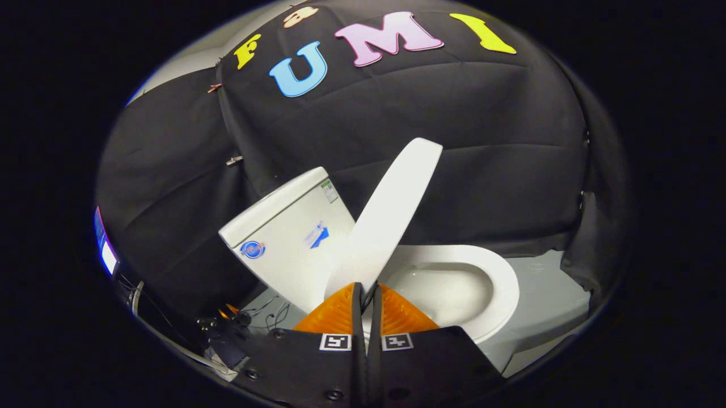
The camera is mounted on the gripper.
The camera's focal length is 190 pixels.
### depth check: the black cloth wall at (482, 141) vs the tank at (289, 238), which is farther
black cloth wall

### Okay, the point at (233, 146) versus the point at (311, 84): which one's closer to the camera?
point at (311, 84)

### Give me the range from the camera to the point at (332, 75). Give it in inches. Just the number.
22.6

